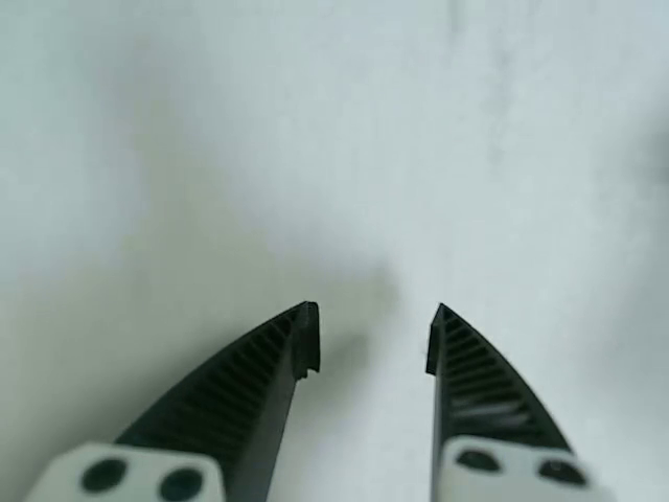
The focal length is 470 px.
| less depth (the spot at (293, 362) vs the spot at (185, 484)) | the spot at (185, 484) |
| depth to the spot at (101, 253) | 153 mm |
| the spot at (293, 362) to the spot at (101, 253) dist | 78 mm |
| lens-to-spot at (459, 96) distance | 161 mm |
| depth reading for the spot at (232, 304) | 149 mm |
